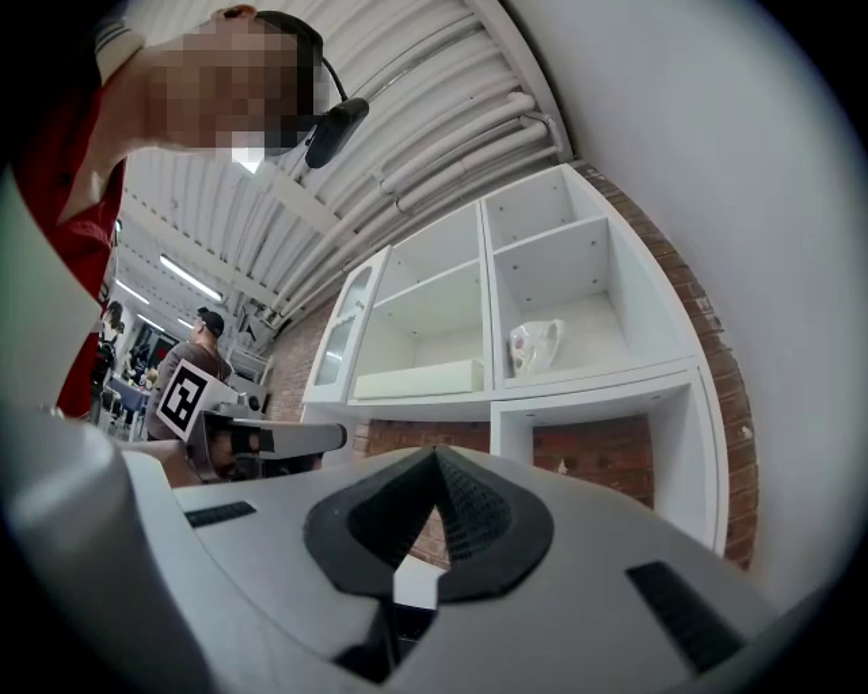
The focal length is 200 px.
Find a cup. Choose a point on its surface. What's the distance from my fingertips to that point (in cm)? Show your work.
Where the fingertips would meet: pixel (422, 440), depth: about 10.7 cm
Cup: pixel (536, 349), depth: about 29.1 cm
Ahead = object depth - fingertip depth = 29.1 - 10.7 = 18.4 cm
Right of the fingertips: about 16.0 cm
Down from the fingertips: about -4.6 cm
Total distance = sqrt(ahead^2 + right^2 + down^2) = sqrt(18.4^2 + 16.0^2 + (-4.6)^2) = 24.8 cm
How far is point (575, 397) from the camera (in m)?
0.230
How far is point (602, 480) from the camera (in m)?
0.341
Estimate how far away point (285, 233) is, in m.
1.834
